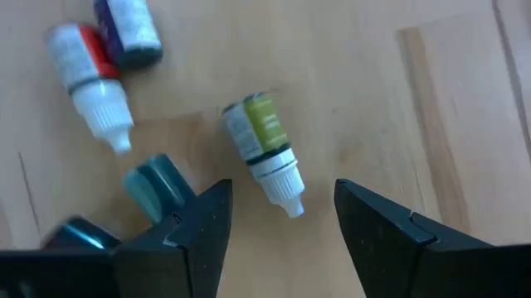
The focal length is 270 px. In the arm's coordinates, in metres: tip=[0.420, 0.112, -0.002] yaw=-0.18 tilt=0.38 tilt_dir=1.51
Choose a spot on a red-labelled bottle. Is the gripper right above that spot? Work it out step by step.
Red-labelled bottle: pixel (87, 83)
Spot straight below the gripper: (291, 194)
Offset right in the image ~ -0.071 m
Offset up in the image ~ 0.041 m
Image right, in the arm's axes = (cos(yaw), sin(yaw)) = (cos(-0.18), sin(-0.18)) = (0.984, -0.179)
Image up, in the arm's axes = (-sin(yaw), cos(yaw)) = (0.179, 0.984)
Move = offset right * image right + offset up * image up = -0.071 * (0.984, -0.179) + 0.041 * (0.179, 0.984) = (-0.063, 0.053) m
Target = tip + move = (0.420, 0.112) + (-0.063, 0.053) = (0.357, 0.165) m
Distance to move = sqrt((-0.063)**2 + 0.053**2) = 0.082 m
Lined up (within 0.02 m)? 0.082 >= 0.02, so no
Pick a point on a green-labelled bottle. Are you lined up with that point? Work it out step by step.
Green-labelled bottle: pixel (264, 149)
Spot straight below the gripper: (291, 194)
Offset right in the image ~ -0.010 m
Offset up in the image ~ 0.018 m
Image right, in the arm's axes = (cos(yaw), sin(yaw)) = (cos(-0.18), sin(-0.18)) = (0.984, -0.179)
Image up, in the arm's axes = (-sin(yaw), cos(yaw)) = (0.179, 0.984)
Move = offset right * image right + offset up * image up = -0.010 * (0.984, -0.179) + 0.018 * (0.179, 0.984) = (-0.007, 0.020) m
Target = tip + move = (0.420, 0.112) + (-0.007, 0.020) = (0.413, 0.132) m
Distance to move = sqrt((-0.007)**2 + 0.020**2) = 0.021 m
Lined up (within 0.02 m)? 0.021 >= 0.02, so no
